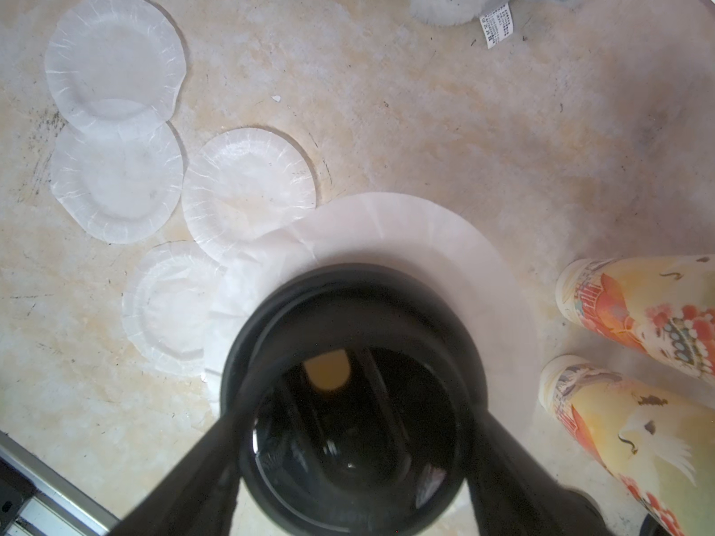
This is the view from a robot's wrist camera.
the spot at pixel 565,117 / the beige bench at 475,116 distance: 8.6 centimeters.
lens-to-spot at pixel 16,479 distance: 27.4 centimeters.
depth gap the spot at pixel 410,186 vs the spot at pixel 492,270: 17.3 centimeters.
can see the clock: 0.
